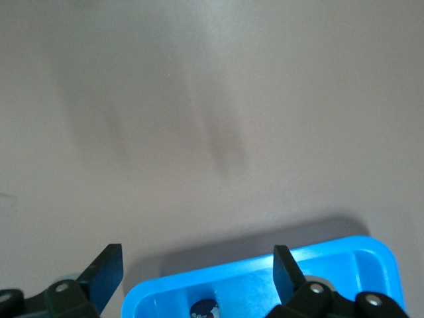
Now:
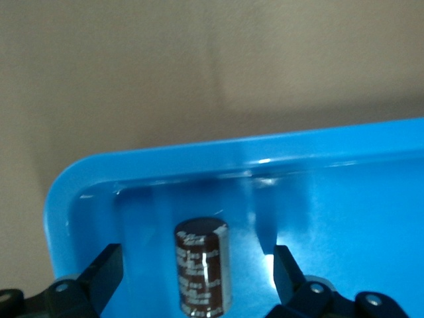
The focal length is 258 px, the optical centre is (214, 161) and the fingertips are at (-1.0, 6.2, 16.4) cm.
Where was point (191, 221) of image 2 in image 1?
[198, 304]
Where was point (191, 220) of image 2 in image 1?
[198, 303]
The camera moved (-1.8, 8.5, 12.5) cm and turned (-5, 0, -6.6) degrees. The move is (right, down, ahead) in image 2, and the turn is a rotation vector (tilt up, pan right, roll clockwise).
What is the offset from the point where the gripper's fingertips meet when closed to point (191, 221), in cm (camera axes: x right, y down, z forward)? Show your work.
Same point in image 1: (198, 304)
Lens distortion: small
With the camera's turn undone = (198, 304) rotated by (5, 0, 6.6) degrees = (184, 273)
Shift in y = 273 − 221 = 52 px
Pixels from centre = 273 − 161 = 112 px
Depth = (focal length × move down − pixels from centre × move ahead) ÷ shift = (258 × 8.5 − 112 × 12.5) ÷ 52 = (2193 − 1400) ÷ 52 = 793 ÷ 52 = 15.2 cm
Right of the camera = (x − centre x) × depth ÷ focal length = (191 − 214) × 15.2 ÷ 258 = -1.4 cm
Down from the camera = (y − centre y) × depth ÷ focal length = (221 − 161) × 15.2 ÷ 258 = 3.5 cm
Offset = (right, down, depth) − fingertips = (-1.4, 3.5, 15.2) − (-1.0, 6.2, 16.4) = (-0.4, -2.7, -1.2) cm
Between the fingers? no
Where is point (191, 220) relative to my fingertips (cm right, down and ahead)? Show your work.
Same point in image 1: (198, 303)
Lens distortion: small
With the camera's turn undone = (198, 303) rotated by (5, 0, 6.6) degrees = (184, 272)
Shift in y = 272 − 220 = 52 px
Pixels from centre = 272 − 161 = 111 px
Depth = (focal length × move down − pixels from centre × move ahead) ÷ shift = (258 × 8.5 − 111 × 12.5) ÷ 52 = (2193 − 1387.5) ÷ 52 = 805.5 ÷ 52 = 15.5 cm
Right of the camera = (x − centre x) × depth ÷ focal length = (191 − 214) × 15.5 ÷ 258 = -1.4 cm
Down from the camera = (y − centre y) × depth ÷ focal length = (220 − 161) × 15.5 ÷ 258 = 3.5 cm
Offset = (right, down, depth) − fingertips = (-1.4, 3.5, 15.5) − (-1.0, 6.2, 16.4) = (-0.4, -2.7, -0.9) cm
Between the fingers? no
